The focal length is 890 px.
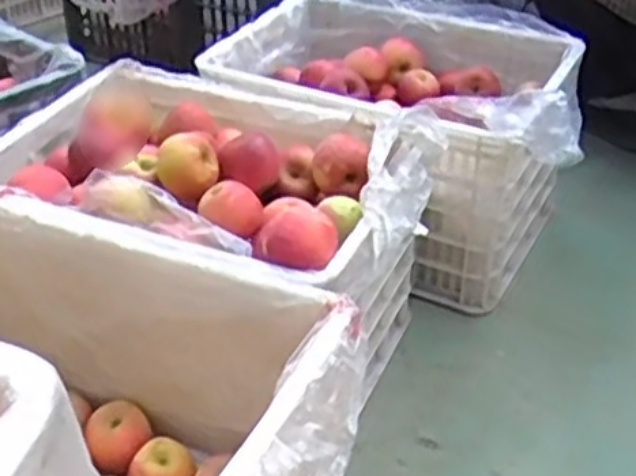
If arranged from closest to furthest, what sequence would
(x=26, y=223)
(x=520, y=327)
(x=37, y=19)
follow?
(x=26, y=223) → (x=520, y=327) → (x=37, y=19)

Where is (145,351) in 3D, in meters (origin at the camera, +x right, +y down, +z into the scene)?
(-0.189, 0.124, 0.972)

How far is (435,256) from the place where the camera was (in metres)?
1.25

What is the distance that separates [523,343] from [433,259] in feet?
0.55

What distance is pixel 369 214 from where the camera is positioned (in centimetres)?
95.3

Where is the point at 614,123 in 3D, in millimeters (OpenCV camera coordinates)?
(546, -212, 1654)

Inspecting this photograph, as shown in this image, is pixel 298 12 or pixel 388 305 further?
pixel 298 12

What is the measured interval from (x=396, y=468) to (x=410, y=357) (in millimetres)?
204

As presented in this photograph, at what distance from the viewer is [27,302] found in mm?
1005

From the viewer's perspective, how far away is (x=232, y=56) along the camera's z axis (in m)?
1.33

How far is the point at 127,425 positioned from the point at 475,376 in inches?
18.00

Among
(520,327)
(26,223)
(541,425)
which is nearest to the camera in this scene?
(26,223)

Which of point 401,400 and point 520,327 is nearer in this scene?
point 401,400

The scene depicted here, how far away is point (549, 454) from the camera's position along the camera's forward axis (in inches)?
40.85

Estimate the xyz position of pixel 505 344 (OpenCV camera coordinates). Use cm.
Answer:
(25.5, 14.5, 122.1)

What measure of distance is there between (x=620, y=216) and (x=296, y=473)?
0.97 meters

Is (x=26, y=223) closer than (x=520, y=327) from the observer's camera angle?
Yes

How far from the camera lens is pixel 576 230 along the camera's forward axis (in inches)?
57.81

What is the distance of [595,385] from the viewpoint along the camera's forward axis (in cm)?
115.6

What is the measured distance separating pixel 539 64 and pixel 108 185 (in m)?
0.72

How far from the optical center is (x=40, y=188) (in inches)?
39.26

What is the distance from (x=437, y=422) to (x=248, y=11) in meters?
0.87

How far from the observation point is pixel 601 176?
1.56m
